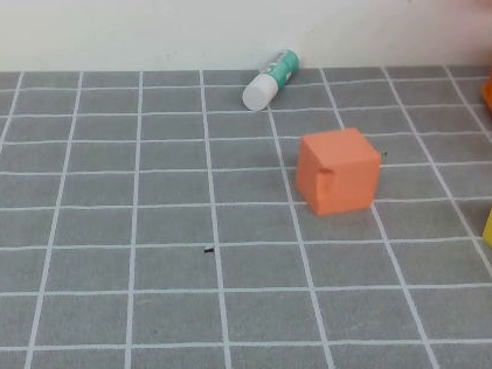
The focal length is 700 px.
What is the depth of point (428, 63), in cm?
57.7
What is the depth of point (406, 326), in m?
0.363
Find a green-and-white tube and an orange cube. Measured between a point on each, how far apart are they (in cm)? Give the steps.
Green-and-white tube: pixel (274, 76), depth ≈ 53.3 cm
Orange cube: pixel (339, 162), depth ≈ 41.5 cm
Offset in the image plane ≈ 8.5 cm
Depth offset = 53.3 - 41.5 = 11.8 cm
Total distance = √(offset in the image plane² + depth offset²) = √(8.5² + 11.8²) = 14.5 cm
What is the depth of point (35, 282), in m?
0.394
